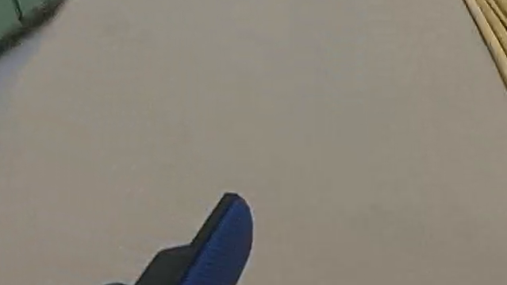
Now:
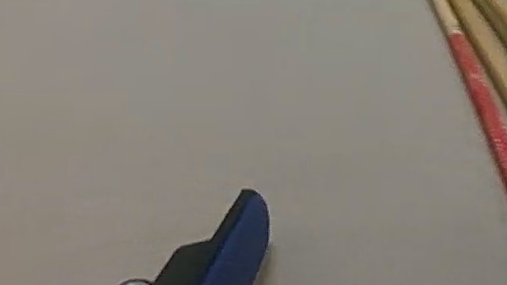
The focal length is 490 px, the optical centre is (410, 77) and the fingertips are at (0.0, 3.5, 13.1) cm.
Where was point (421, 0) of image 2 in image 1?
[496, 73]
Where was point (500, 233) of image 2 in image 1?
out of view
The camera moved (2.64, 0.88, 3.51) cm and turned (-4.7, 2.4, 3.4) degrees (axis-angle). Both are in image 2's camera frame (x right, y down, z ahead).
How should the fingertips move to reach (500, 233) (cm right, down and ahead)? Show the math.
Same point in image 1: out of view, so can't triangulate
Depth by eye ≈ 12.9 cm
Right of the camera ≈ 2.5 cm
Down from the camera ≈ 4.3 cm
From the fingertips = (right, down, depth) - fingertips = (2.5, 4.3, 12.9) - (0.0, 3.5, 13.1) = (2.5, 0.8, -0.2) cm
Between the fingers? maybe
